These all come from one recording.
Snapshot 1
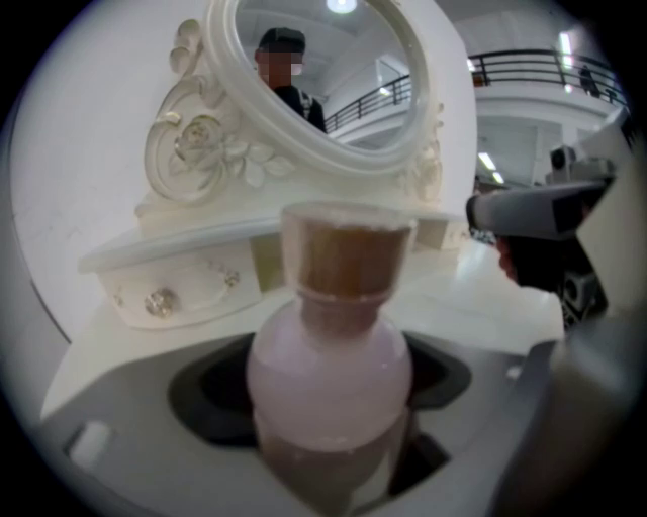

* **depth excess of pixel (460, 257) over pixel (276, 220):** 6.9 inches
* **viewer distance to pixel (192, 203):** 6.3 inches
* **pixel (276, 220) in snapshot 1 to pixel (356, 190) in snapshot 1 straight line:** 8.0 inches
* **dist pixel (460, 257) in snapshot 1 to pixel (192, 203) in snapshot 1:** 20.6 inches
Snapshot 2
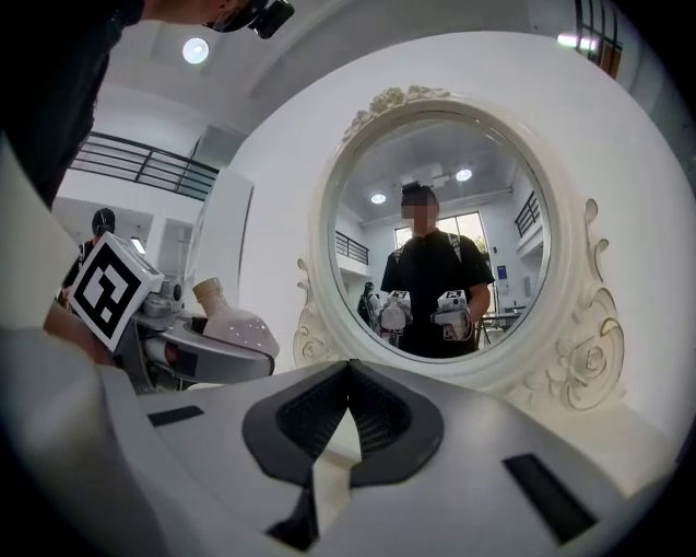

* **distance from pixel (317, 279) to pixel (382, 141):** 15.0 inches
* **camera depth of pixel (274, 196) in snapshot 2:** 25.7 inches
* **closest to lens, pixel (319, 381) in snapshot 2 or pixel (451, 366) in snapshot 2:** pixel (319, 381) in snapshot 2
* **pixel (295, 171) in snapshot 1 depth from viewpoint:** 8.3 inches
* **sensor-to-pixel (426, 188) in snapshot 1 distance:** 13.8 inches
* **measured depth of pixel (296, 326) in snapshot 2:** 16.7 inches
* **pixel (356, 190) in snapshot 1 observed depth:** 10.5 inches
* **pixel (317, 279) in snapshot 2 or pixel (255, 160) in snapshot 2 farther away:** pixel (255, 160) in snapshot 2
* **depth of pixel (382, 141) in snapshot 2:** 13.5 inches
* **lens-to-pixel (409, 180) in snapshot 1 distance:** 12.6 inches
